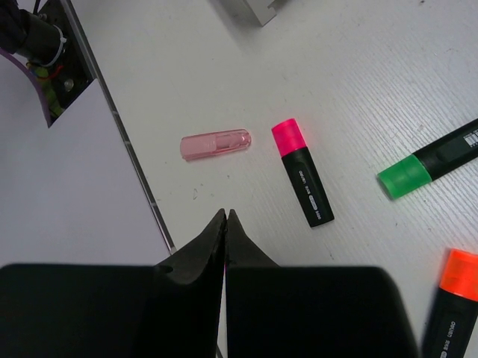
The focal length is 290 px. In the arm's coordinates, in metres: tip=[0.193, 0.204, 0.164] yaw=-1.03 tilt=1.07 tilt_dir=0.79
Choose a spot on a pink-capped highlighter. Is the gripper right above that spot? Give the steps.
Pink-capped highlighter: pixel (302, 171)
Where the gripper would land: (298, 219)
Error right in the picture: about 0.009 m
Error up in the picture: about 0.044 m
Picture right, in the arm's axes = (cos(yaw), sin(yaw)) = (cos(-1.03), sin(-1.03)) = (0.515, -0.857)
Picture up, in the arm's axes = (-sin(yaw), cos(yaw)) = (0.857, 0.515)
Move = error right * picture right + error up * picture up = 0.009 * (0.515, -0.857) + 0.044 * (0.857, 0.515) = (0.042, 0.015) m
Goal = tip + move = (0.193, 0.204) + (0.042, 0.015) = (0.235, 0.219) m
Distance to move = sqrt(0.042^2 + 0.015^2) = 0.045 m
Lined up (within 0.02 m)? 0.045 >= 0.02, so no
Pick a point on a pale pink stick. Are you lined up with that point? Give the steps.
Pale pink stick: pixel (215, 144)
Where the gripper would land: (298, 219)
Error right in the picture: about -0.087 m
Error up in the picture: about 0.081 m
Picture right, in the arm's axes = (cos(yaw), sin(yaw)) = (cos(-1.03), sin(-1.03)) = (0.515, -0.857)
Picture up, in the arm's axes = (-sin(yaw), cos(yaw)) = (0.857, 0.515)
Move = error right * picture right + error up * picture up = -0.087 * (0.515, -0.857) + 0.081 * (0.857, 0.515) = (0.025, 0.116) m
Goal = tip + move = (0.193, 0.204) + (0.025, 0.116) = (0.218, 0.320) m
Distance to move = sqrt(0.025^2 + 0.116^2) = 0.119 m
Lined up (within 0.02 m)? 0.119 >= 0.02, so no
